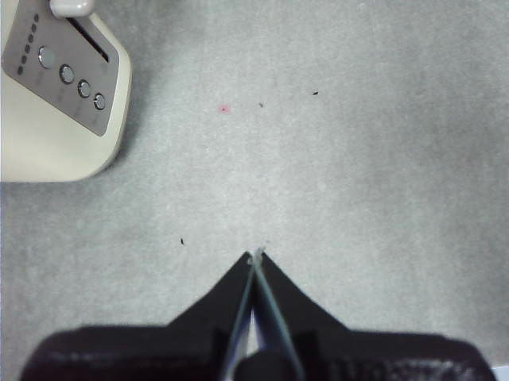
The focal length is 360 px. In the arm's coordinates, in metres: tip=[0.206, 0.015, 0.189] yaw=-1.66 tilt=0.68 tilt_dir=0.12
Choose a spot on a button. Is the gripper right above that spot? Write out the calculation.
Button: at (46, 55)
Where the gripper would land: (293, 280)
Gap right in the picture ≈ -0.151 m
Gap up in the picture ≈ 0.139 m
Picture right, in the arm's axes = (cos(yaw), sin(yaw)) = (cos(-1.66), sin(-1.66)) = (-0.089, -0.996)
Picture up, in the arm's axes = (-sin(yaw), cos(yaw)) = (0.996, -0.089)
Move = gap right × picture right + gap up × picture up = -0.151 × (-0.089, -0.996) + 0.139 × (0.996, -0.089) = (0.152, 0.138) m
Goal = tip + move = (0.206, 0.015) + (0.152, 0.138) = (0.358, 0.153) m
Distance to move = √(0.152² + 0.138²) = 0.205 m
Lined up (within 0.02 m)? 0.205 ≥ 0.02, so no
